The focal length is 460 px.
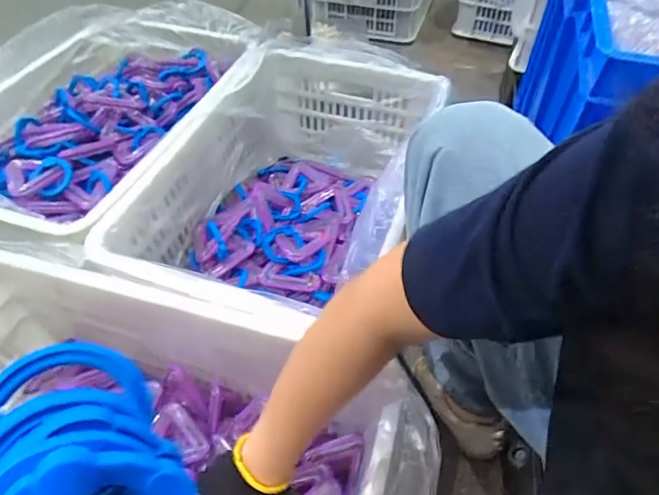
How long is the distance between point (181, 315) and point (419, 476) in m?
0.293

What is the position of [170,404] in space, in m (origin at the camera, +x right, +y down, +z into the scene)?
(-0.229, 0.226, 0.666)

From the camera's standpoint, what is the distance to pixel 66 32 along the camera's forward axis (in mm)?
848

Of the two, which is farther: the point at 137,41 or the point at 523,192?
the point at 137,41

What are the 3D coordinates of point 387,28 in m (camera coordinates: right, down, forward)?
(0.184, -0.700, 1.474)

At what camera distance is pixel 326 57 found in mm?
817

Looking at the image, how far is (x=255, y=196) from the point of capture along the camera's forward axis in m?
0.786

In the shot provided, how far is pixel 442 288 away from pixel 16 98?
0.911 metres

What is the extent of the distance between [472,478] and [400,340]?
0.446 meters

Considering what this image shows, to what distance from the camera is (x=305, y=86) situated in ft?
2.884

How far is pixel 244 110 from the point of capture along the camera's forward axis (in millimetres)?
826

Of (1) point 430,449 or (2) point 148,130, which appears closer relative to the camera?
(1) point 430,449

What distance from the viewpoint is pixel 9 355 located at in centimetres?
64.0

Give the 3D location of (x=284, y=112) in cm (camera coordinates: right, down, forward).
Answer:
(-9.1, -27.0, 92.3)

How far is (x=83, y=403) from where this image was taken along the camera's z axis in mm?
163

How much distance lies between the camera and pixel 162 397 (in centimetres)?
67.8

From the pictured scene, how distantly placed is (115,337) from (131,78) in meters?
0.490

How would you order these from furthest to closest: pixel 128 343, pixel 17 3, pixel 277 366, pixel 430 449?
pixel 17 3 → pixel 128 343 → pixel 277 366 → pixel 430 449

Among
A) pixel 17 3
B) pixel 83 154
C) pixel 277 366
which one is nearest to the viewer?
pixel 277 366

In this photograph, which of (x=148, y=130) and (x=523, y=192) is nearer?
(x=523, y=192)

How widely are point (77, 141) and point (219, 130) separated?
0.242 metres

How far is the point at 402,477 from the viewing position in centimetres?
39.9

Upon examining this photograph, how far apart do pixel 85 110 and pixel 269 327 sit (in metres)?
0.595
